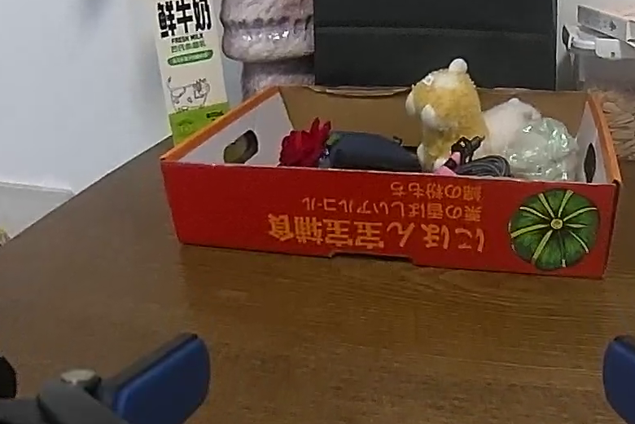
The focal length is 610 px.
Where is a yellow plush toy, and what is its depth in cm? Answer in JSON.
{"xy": [447, 107], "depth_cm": 48.9}
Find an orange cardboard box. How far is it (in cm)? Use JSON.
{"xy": [389, 228], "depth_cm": 40.7}
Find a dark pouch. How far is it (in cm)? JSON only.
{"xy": [370, 151], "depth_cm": 48.9}
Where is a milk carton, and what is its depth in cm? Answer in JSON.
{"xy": [186, 54], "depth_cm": 61.9}
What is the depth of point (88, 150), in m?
0.924
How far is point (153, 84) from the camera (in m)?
0.838
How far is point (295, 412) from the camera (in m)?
0.291
